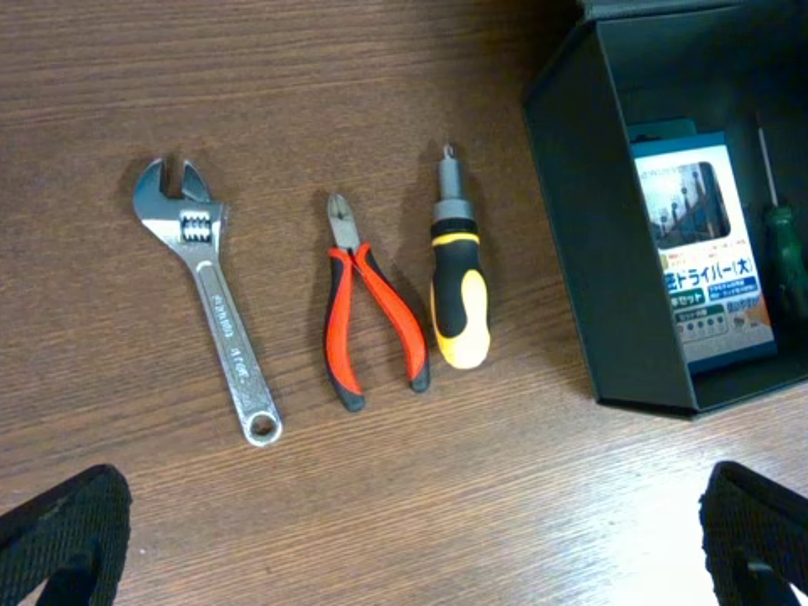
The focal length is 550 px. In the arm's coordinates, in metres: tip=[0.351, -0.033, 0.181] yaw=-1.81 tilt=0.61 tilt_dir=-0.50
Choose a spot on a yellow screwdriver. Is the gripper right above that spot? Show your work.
Yellow screwdriver: at (458, 287)
Spot straight below the gripper: (361, 414)
Gap right in the picture: about 0.045 m
Gap up in the picture: about 0.064 m
Picture right, in the arm's axes = (cos(yaw), sin(yaw)) = (cos(-1.81), sin(-1.81)) = (-0.237, -0.972)
Picture up, in the arm's axes = (-sin(yaw), cos(yaw)) = (0.972, -0.237)
Move = gap right * picture right + gap up * picture up = 0.045 * (-0.237, -0.972) + 0.064 * (0.972, -0.237) = (0.052, -0.059) m
Target = tip + move = (0.351, -0.033) + (0.052, -0.059) = (0.403, -0.092) m
Length of the move = sqrt(0.052^2 + (-0.059)^2) = 0.079 m
Lined up (within 0.02 m)? 0.079 >= 0.02, so no
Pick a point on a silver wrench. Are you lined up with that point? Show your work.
Silver wrench: at (186, 219)
Spot straight below the gripper: (361, 414)
Gap right in the picture: about -0.088 m
Gap up in the picture: about 0.095 m
Picture right, in the arm's axes = (cos(yaw), sin(yaw)) = (cos(-1.81), sin(-1.81)) = (-0.237, -0.972)
Picture up, in the arm's axes = (-sin(yaw), cos(yaw)) = (0.972, -0.237)
Move = gap right * picture right + gap up * picture up = -0.088 * (-0.237, -0.972) + 0.095 * (0.972, -0.237) = (0.113, 0.063) m
Target = tip + move = (0.351, -0.033) + (0.113, 0.063) = (0.464, 0.030) m
Length of the move = sqrt(0.113^2 + 0.063^2) = 0.129 m
Lined up (within 0.02 m)? 0.129 >= 0.02, so no
